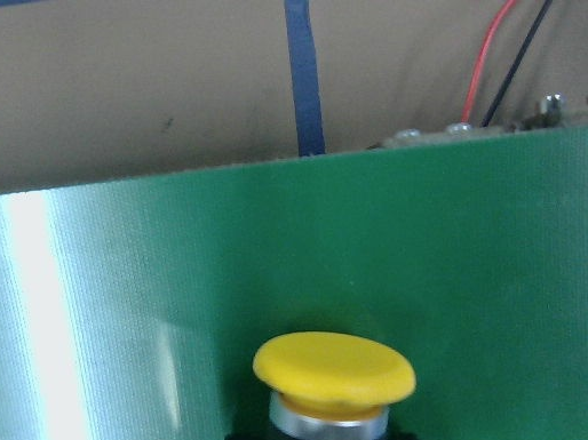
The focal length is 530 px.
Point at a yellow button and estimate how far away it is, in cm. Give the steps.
Location: (330, 376)
Edge pixels: (256, 376), (414, 376)
Size in pixels = 414 - 256 = 158 px
Actual size ≈ 3.9 cm
Depth = focal length × actual size / size in pixels = 530 × 3.9 / 158 = 13.1 cm
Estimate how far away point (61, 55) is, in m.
0.210
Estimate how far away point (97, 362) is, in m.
0.152
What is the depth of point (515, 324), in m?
0.151
